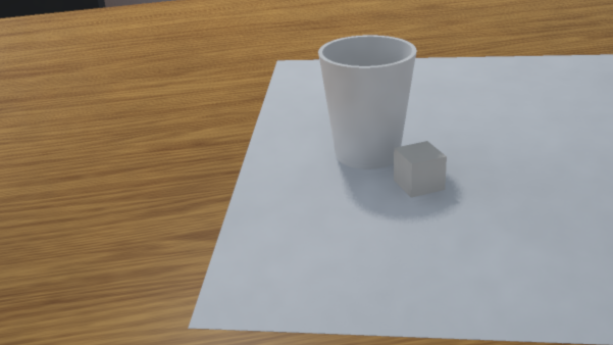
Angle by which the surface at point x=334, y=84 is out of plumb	7°
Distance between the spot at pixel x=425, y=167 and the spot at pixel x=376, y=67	8 centimeters
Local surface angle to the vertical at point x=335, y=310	90°
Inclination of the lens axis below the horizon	29°
